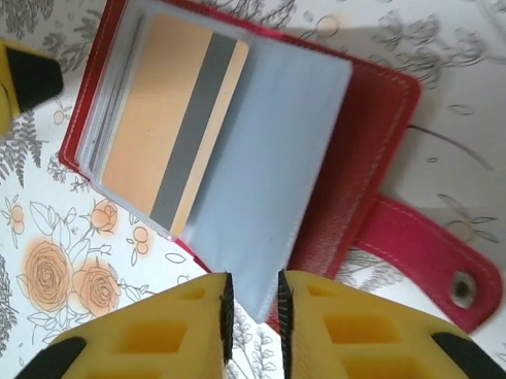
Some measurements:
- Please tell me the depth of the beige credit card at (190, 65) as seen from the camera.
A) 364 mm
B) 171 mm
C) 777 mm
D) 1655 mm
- B
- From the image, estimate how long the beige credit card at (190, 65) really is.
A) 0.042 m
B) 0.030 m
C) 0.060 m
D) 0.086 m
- D
